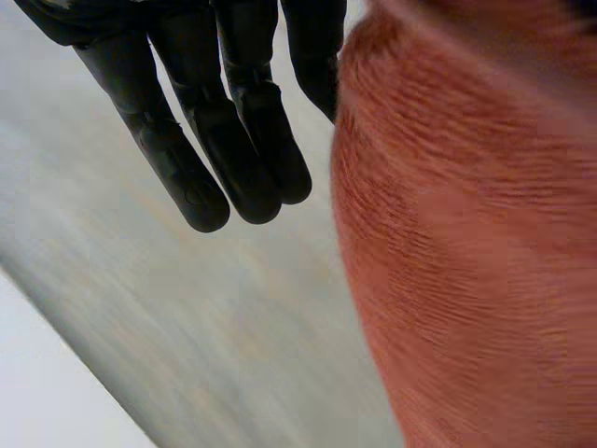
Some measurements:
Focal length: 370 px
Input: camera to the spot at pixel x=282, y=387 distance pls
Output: 494 mm
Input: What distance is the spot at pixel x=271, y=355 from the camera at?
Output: 500 mm
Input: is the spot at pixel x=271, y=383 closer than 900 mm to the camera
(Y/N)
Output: Y
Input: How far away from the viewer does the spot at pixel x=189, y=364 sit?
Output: 506 mm
